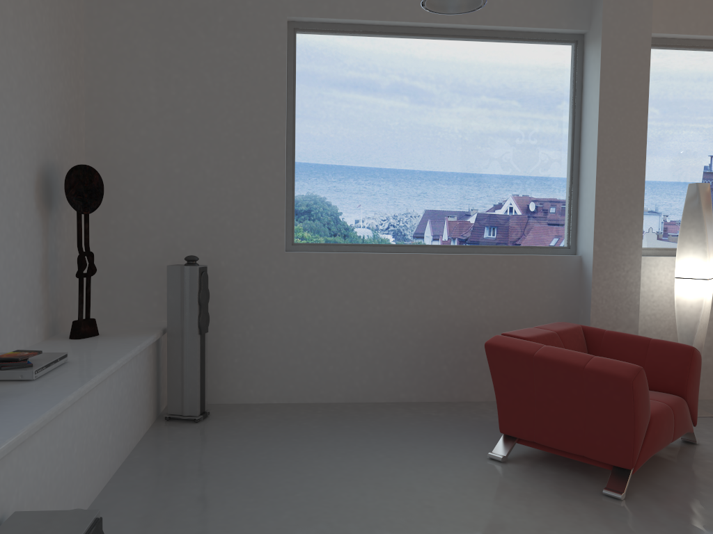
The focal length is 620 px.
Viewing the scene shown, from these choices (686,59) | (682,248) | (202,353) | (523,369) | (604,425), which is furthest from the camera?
(686,59)

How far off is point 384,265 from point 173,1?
8.40 feet

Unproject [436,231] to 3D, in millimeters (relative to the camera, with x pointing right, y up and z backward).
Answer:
(657, 287, -5043)

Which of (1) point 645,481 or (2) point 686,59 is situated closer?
(1) point 645,481

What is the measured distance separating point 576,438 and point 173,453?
7.81 ft

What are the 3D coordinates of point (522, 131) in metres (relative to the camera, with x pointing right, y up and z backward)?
(1.36, 1.11, -5.05)

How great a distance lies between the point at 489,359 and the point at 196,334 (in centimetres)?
202

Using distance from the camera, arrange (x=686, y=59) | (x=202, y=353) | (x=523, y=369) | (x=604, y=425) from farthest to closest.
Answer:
(x=686, y=59) > (x=202, y=353) > (x=523, y=369) > (x=604, y=425)

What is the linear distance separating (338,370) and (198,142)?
2077 mm

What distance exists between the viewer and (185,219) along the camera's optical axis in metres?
4.74

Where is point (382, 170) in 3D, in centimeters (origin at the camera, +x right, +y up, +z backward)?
(21, 78, -497)

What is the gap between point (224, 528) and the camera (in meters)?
2.85

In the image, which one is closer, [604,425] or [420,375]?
[604,425]

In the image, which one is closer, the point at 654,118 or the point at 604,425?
the point at 604,425

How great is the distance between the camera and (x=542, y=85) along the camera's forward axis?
16.5 feet

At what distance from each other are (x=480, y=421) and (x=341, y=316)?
4.32 ft

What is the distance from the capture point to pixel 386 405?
489 centimetres

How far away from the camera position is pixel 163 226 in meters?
4.73

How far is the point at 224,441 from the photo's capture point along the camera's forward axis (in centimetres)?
399

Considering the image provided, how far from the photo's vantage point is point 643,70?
15.7 ft

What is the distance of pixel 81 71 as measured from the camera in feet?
14.9

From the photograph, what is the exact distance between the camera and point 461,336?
499 cm

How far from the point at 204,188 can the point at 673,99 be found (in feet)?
12.8
